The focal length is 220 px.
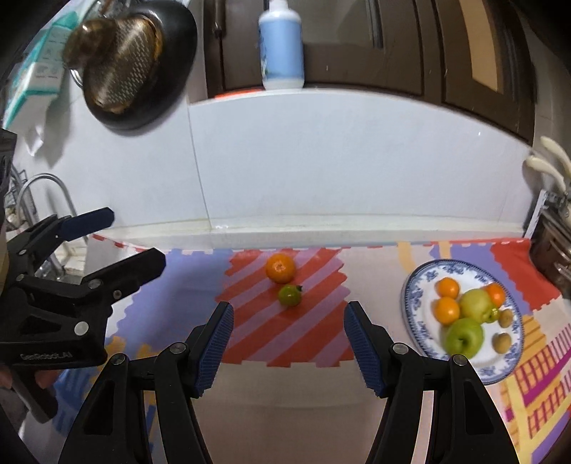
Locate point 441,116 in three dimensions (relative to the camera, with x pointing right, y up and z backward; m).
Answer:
(0.226, 0.190, -0.223)

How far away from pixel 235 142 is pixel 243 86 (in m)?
0.11

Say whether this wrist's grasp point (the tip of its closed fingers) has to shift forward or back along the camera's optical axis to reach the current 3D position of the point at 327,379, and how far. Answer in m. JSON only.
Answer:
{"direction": "forward", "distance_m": 0.059}

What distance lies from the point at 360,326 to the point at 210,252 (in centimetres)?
31.2

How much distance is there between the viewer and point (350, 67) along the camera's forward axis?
250 mm

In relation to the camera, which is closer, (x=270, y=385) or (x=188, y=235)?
(x=270, y=385)

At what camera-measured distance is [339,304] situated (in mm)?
267

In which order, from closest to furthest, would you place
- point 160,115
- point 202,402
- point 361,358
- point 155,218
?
1. point 361,358
2. point 202,402
3. point 160,115
4. point 155,218

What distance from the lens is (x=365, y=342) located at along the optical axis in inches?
3.26

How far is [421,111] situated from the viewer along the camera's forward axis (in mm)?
225

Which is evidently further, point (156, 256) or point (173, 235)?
point (173, 235)

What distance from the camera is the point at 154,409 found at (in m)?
0.15

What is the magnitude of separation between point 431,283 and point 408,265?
52mm

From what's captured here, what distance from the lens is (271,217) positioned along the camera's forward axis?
0.34 meters

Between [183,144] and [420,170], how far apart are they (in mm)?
356

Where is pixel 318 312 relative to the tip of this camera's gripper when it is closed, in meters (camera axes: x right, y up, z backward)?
(0.035, -0.045, -0.131)

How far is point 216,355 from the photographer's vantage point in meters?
0.08

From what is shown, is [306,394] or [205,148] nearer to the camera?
[306,394]

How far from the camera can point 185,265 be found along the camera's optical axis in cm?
33.7

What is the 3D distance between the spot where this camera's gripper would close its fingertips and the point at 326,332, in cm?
13.0

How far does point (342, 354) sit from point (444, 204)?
30.1cm

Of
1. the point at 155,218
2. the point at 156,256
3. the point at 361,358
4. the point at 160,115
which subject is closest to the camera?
the point at 361,358

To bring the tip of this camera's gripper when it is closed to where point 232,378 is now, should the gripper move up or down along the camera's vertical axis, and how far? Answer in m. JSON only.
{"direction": "down", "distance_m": 0.100}

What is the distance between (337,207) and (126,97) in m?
0.35

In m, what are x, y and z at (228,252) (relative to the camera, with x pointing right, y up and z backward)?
(-0.099, -0.011, -0.354)

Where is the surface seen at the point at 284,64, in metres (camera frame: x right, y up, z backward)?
(-0.005, 0.234, -0.213)

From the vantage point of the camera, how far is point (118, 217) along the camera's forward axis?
0.34 meters
